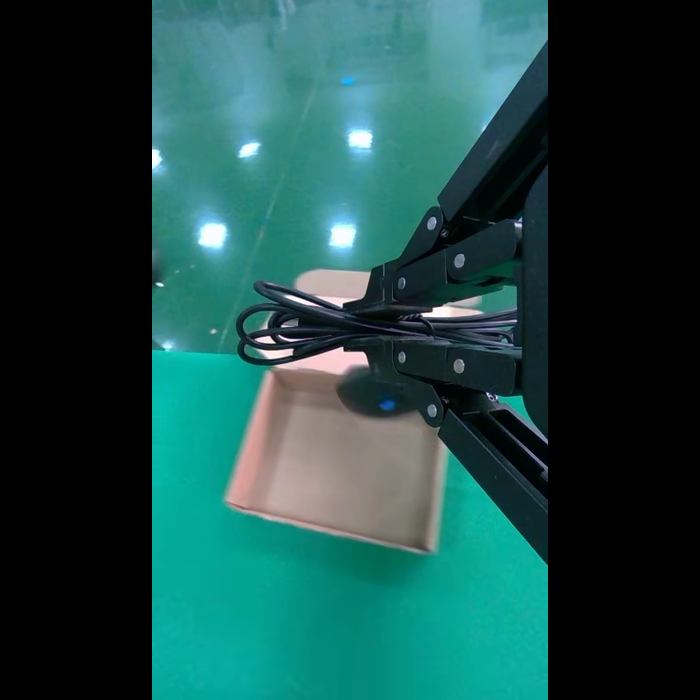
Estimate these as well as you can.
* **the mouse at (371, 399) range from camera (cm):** 44
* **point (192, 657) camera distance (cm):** 36
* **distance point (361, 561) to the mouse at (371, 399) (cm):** 18
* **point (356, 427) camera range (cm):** 43
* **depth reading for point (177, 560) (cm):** 40
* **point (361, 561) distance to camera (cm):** 38
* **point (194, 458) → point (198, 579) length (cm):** 13
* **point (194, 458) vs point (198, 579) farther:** point (194, 458)
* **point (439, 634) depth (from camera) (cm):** 34
